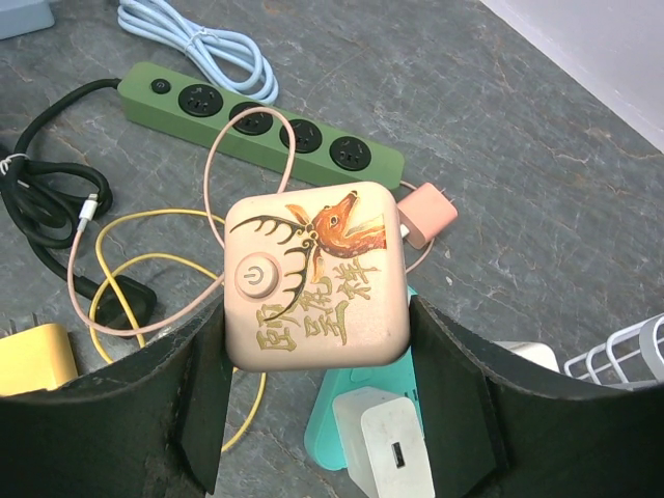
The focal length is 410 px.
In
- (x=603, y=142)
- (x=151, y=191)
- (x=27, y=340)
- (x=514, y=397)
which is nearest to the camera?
(x=514, y=397)

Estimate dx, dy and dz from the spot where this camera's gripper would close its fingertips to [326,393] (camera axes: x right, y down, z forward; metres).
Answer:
(-0.001, 0.075, 0.119)

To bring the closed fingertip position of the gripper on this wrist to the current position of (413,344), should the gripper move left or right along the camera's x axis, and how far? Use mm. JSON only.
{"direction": "right", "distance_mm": 30}

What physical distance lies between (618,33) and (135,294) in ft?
1.93

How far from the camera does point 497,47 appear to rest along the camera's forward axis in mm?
504

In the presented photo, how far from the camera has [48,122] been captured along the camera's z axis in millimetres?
338

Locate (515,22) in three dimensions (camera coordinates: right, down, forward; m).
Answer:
(0.245, -0.302, 0.533)

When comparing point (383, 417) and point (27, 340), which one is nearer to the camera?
point (383, 417)

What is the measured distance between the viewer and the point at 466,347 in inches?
3.82

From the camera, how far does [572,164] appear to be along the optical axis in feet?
1.46

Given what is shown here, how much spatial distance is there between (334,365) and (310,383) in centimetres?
19.2

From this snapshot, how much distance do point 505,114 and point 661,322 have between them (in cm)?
29.3

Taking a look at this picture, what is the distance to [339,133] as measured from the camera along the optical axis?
357 millimetres

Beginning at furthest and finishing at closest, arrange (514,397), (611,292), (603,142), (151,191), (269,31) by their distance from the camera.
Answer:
(603,142) > (269,31) > (611,292) > (151,191) > (514,397)

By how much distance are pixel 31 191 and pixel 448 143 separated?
1.207 feet

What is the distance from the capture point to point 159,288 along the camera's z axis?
30.2 centimetres

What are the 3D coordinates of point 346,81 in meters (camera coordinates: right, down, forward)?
(0.017, -0.178, 0.427)

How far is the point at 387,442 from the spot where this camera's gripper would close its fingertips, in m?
0.10

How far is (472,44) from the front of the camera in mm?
497

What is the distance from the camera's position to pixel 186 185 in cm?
34.0

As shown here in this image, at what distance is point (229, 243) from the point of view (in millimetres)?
128

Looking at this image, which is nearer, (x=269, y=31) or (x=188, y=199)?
(x=188, y=199)

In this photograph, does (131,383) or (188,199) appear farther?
(188,199)

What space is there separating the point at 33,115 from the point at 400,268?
368 mm

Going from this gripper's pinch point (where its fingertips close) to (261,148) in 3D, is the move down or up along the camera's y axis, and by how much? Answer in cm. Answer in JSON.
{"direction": "up", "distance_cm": 10.5}

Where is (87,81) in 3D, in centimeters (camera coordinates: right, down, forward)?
(-21.9, -15.2, 36.3)

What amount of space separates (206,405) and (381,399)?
13.4 cm
